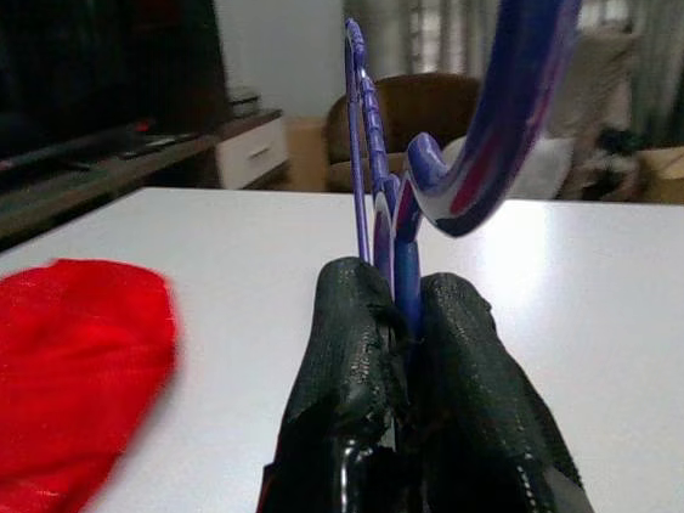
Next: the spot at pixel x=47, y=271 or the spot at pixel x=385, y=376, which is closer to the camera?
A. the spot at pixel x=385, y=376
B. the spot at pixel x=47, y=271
A.
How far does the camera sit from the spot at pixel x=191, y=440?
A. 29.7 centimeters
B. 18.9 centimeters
A.
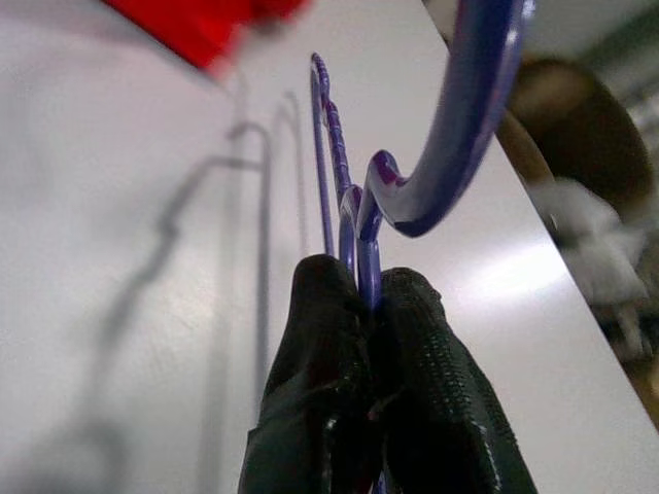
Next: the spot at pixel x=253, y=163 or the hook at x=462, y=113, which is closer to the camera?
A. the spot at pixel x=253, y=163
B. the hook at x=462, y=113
B.
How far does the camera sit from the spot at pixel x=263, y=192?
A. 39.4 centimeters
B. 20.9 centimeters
B.
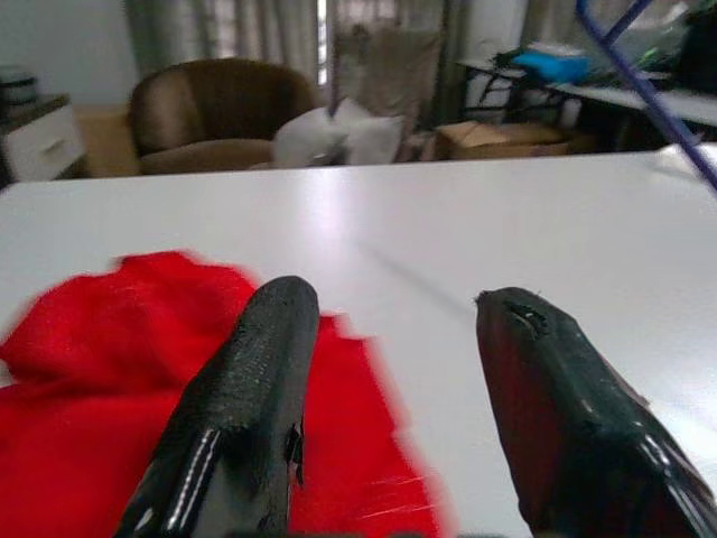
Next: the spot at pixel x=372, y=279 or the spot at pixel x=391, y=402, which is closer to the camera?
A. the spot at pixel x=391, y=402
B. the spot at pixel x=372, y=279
A.
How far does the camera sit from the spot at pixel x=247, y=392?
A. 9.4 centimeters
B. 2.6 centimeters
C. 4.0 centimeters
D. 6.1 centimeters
D.
